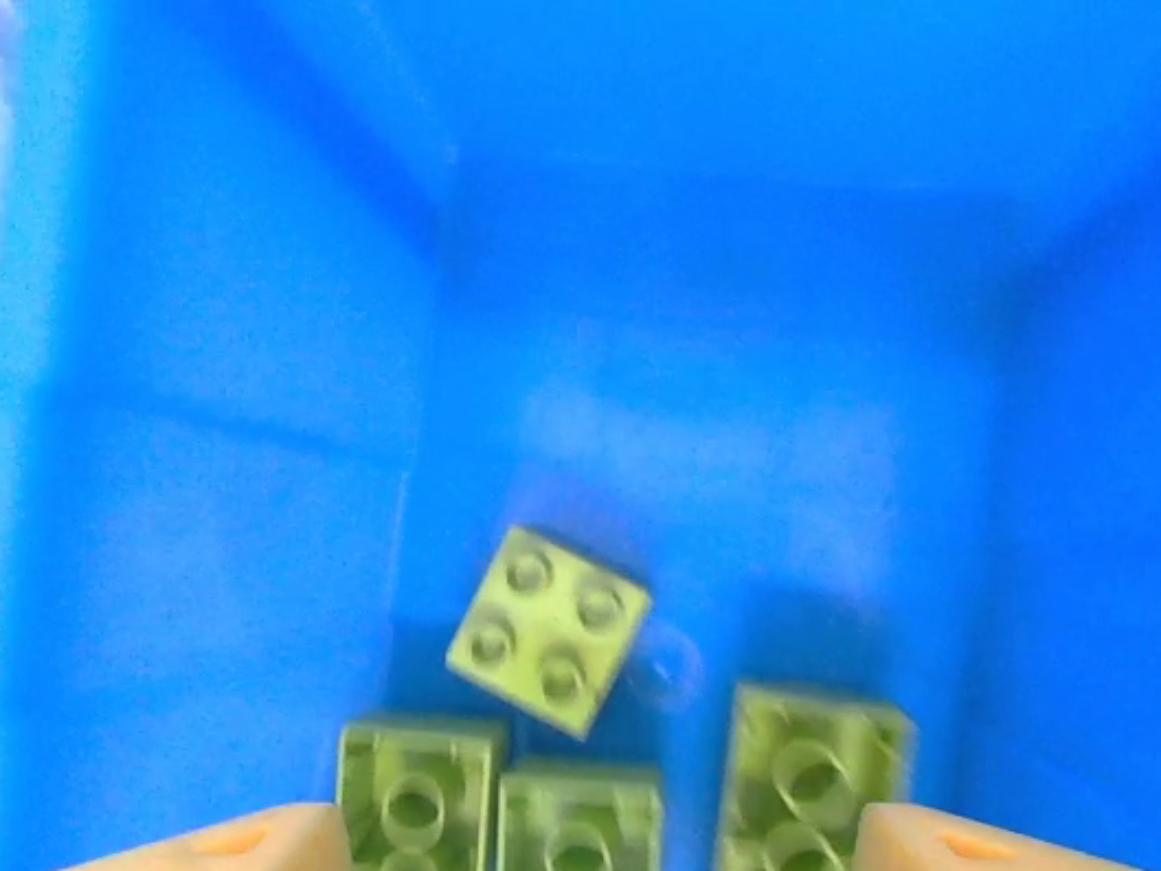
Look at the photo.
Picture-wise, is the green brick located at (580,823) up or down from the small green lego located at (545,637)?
Down
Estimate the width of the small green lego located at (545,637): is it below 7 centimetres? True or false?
True
